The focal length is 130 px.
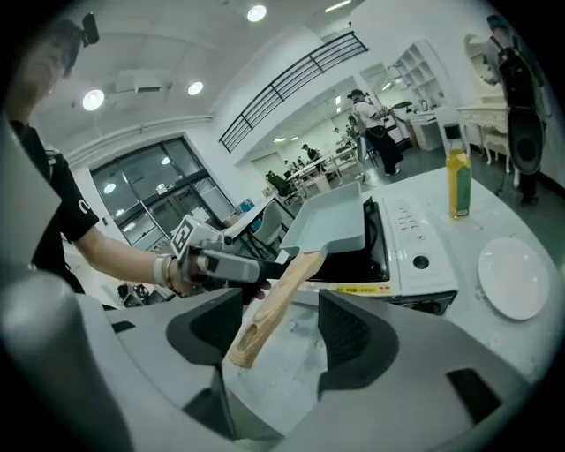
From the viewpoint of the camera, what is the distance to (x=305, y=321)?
0.244 metres

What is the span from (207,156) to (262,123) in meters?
2.409

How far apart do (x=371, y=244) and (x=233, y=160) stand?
6.170 metres

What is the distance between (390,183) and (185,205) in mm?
5189

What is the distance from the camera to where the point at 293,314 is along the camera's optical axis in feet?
0.901

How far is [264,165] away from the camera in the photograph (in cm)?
684.1

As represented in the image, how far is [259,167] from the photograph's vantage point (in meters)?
6.552

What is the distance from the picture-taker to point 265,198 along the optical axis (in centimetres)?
619.0

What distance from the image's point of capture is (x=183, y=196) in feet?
12.232

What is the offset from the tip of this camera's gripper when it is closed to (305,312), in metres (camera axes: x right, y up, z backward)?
(0.062, -0.146, -0.154)

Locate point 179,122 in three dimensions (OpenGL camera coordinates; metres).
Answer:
(-3.752, 3.735, -3.513)

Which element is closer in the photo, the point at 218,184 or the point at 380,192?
the point at 380,192

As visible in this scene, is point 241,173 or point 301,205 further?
point 241,173

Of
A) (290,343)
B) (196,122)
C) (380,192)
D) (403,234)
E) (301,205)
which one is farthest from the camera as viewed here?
(196,122)

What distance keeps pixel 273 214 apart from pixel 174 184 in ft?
13.266

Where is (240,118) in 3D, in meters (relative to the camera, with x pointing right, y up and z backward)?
(-1.518, 3.917, -4.154)

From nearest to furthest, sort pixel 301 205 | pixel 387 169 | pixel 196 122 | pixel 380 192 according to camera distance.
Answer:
pixel 380 192, pixel 387 169, pixel 301 205, pixel 196 122

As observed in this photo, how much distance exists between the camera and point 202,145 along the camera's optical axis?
437.8 cm

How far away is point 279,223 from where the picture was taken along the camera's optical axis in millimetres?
1496

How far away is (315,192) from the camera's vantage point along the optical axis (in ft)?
11.775

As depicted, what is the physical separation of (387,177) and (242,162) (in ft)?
18.394

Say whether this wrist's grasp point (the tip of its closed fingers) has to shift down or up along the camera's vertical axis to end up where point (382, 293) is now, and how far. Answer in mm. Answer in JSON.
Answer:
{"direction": "down", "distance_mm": 37}

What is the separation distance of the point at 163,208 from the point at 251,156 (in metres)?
4.233

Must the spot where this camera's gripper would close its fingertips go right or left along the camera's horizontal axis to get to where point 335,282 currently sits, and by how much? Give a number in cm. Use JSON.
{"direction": "right", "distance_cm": 9.4}

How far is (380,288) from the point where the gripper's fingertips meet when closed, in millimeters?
146

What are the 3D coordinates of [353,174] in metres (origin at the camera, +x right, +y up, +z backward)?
(1.808, 1.216, -2.990)
